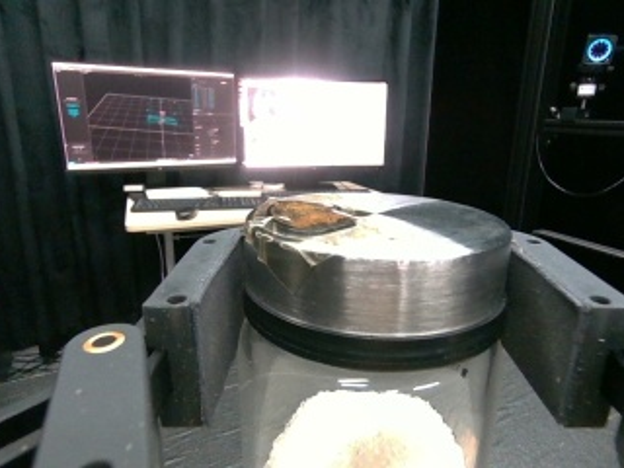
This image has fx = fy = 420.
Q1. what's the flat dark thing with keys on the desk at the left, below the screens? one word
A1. keyboard

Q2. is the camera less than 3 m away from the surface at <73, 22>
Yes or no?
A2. Yes.

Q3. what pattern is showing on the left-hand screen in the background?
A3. perspective grid lines

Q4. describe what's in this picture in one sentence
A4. A gripper's dark jaws are around a clear jar with a brushed metal lid and pale contents, with two lit monitors on a desk in front of a dark curtain behind it.

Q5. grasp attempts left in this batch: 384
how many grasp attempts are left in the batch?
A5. 384 grasp attempts

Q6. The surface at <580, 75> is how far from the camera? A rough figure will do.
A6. 1.1 m, roughly.

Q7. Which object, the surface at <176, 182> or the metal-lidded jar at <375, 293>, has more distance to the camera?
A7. The farther one is the surface at <176, 182>.

